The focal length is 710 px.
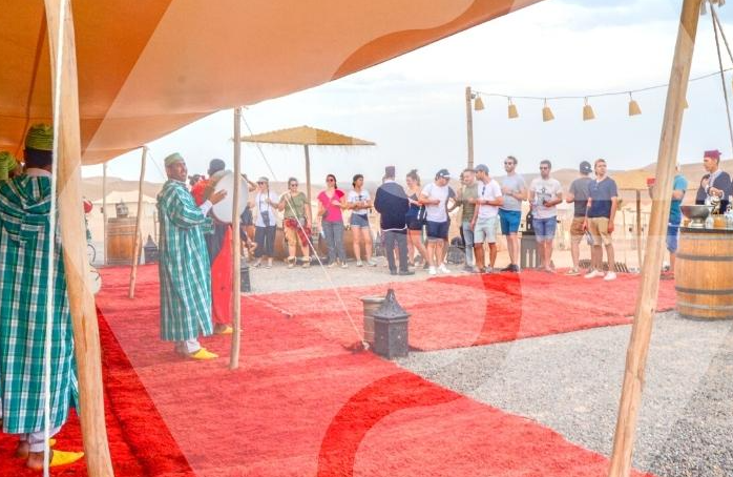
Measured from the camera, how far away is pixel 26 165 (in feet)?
10.8

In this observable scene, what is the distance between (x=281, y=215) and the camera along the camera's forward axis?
13550mm

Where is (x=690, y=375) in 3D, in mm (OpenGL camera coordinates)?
(2166, -918, -4628)

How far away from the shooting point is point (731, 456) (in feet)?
10.4

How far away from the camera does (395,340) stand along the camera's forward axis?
5484mm

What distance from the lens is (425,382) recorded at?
4.63 m

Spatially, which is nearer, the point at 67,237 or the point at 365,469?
the point at 67,237

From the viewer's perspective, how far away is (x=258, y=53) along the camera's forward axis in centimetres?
383

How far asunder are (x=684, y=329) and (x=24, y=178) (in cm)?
527

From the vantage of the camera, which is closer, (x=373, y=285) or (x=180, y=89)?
(x=180, y=89)

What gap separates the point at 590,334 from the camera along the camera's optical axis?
6.13 m

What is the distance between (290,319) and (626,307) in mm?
3550

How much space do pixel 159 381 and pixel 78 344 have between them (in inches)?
128

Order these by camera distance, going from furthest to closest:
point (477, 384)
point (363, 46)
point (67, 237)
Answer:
point (477, 384) > point (363, 46) > point (67, 237)

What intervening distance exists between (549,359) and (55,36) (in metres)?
4.38

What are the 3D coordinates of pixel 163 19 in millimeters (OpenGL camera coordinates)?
(-926, 1002, -3283)

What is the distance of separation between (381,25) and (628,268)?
27.3ft

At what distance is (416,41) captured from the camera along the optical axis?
3656mm

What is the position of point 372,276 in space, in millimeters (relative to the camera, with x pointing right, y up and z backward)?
(94, -576, -10720)

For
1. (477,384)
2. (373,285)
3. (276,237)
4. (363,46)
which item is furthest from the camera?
(276,237)

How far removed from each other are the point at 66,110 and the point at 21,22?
6.27ft

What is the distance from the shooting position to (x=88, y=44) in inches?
144

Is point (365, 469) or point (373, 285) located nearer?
point (365, 469)
